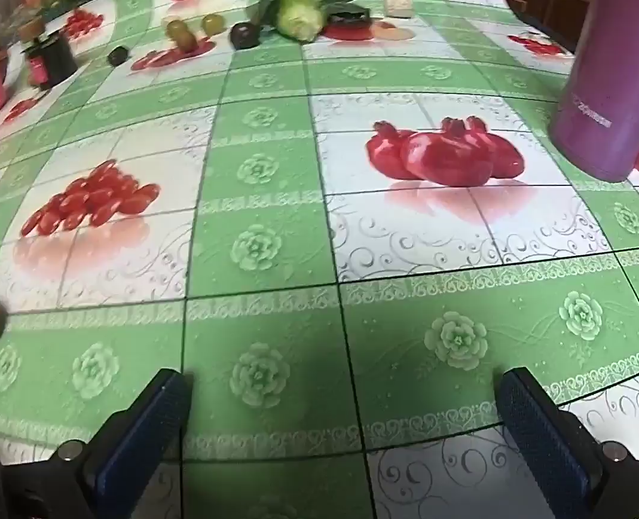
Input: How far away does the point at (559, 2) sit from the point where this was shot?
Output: around 84.2 centimeters
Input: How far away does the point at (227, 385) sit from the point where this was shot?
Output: around 11.3 centimeters
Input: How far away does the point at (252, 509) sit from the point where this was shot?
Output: around 8.8 centimeters
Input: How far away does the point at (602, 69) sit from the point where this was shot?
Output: around 13.0 centimeters
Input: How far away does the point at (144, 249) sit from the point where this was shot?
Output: around 14.9 centimeters
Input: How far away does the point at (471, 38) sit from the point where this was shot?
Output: around 29.3 centimeters
